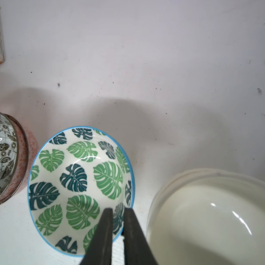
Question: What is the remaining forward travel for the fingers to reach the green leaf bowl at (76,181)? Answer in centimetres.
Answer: 9.2 cm

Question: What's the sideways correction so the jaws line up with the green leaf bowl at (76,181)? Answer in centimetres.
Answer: left: 5.5 cm

